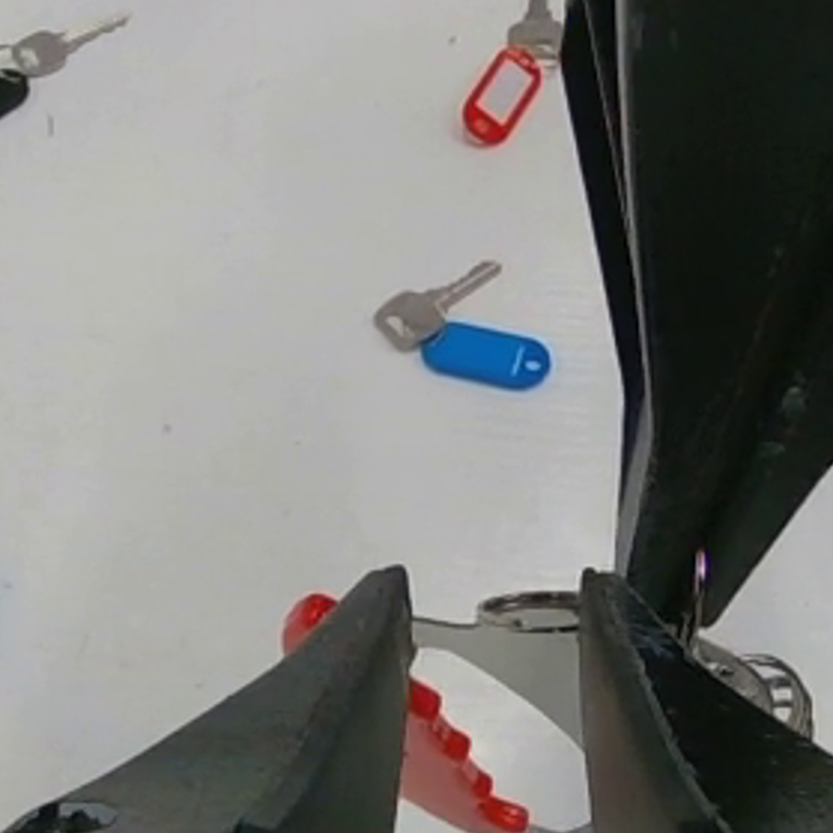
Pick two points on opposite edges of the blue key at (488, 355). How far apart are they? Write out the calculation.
Real size ≈ 4.6 cm
Edges: (429, 342), (549, 370)
Apparent size = √((549 - 429)² + (370 - 342)²) = 123 px
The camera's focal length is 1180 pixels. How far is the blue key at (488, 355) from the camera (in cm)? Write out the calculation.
Distance from the camera = focal length · real size / apparent size = 1180 · 4.6 / 123 = 44.1 cm
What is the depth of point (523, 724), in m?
0.374
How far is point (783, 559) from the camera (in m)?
0.397
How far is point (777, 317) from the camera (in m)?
0.112
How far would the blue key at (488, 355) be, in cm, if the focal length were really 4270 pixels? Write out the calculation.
Distance from the camera = focal length · real size / apparent size = 4270 · 4.6 / 123 = 159.7 cm
